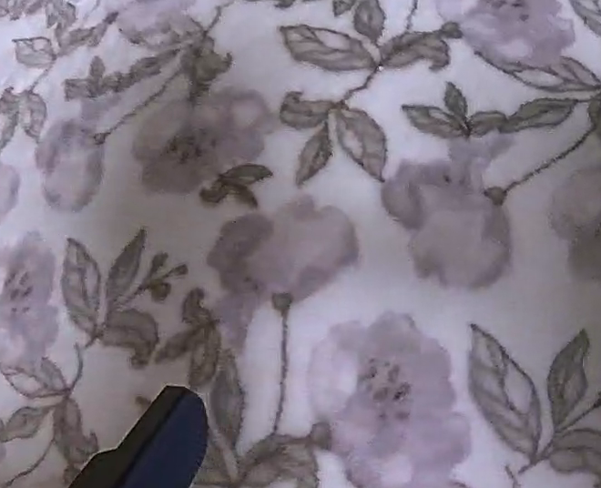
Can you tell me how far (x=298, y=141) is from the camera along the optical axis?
259 mm

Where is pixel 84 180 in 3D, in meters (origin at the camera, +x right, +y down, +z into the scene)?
(-0.120, -0.033, 0.290)

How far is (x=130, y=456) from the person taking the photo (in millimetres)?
90

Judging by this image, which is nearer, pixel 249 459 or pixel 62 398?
pixel 249 459

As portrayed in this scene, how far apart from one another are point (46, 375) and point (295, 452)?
0.14 metres

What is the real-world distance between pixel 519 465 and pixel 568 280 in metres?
0.08

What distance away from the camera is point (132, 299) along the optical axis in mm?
257

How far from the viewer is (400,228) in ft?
0.76

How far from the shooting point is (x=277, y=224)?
24.8cm

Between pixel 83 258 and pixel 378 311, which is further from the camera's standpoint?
pixel 83 258

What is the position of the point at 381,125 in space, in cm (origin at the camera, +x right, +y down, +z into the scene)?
(3.6, -5.4, 25.0)

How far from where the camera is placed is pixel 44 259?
0.923 ft

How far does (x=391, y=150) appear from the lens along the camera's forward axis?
0.24 meters

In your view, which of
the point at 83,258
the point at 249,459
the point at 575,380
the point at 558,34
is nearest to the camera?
the point at 575,380

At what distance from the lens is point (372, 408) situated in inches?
8.30

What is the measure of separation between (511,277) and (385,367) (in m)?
0.06

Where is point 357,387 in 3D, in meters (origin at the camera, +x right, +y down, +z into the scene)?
(0.021, 0.057, 0.216)

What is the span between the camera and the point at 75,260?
0.27 m

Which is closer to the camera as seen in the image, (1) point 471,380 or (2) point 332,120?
(1) point 471,380

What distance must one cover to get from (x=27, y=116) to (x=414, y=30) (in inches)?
9.53

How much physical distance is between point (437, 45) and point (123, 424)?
23.4 cm

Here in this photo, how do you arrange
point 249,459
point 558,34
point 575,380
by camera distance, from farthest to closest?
point 558,34 > point 249,459 > point 575,380
